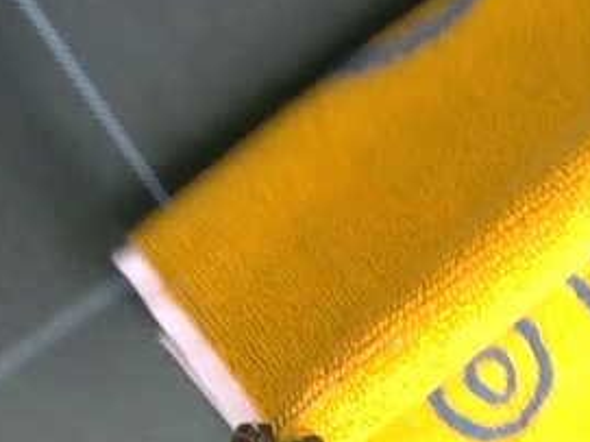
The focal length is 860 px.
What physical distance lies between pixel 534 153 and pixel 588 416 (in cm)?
10.9

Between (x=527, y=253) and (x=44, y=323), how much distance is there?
11.2cm

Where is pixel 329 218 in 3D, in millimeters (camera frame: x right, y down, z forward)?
(7, 0, 179)

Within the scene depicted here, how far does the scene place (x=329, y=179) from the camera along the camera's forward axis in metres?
0.183

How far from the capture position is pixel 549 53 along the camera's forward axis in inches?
7.40

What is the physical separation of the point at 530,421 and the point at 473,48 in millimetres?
112

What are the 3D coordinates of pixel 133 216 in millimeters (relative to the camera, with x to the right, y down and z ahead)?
(-37, -1, 201)

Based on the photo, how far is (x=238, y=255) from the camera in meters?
0.178

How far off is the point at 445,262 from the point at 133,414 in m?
0.097

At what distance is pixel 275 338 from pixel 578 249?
0.061 metres

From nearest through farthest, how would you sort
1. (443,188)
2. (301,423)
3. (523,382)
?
(301,423)
(443,188)
(523,382)

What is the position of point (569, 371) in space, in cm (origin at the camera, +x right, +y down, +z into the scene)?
(7.9, 4.3, 24.2)

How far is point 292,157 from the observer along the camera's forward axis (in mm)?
187

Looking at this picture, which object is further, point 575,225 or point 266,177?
point 266,177

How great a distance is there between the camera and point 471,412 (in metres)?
0.236

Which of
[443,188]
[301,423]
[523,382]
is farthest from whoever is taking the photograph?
[523,382]

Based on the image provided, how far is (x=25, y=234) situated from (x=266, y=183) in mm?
57

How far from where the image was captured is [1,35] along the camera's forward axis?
0.599 ft

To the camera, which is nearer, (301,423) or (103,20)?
(301,423)

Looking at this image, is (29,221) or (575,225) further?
(29,221)

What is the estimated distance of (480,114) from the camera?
184mm

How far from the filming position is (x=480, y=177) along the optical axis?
0.579 ft

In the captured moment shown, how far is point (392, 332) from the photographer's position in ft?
0.506
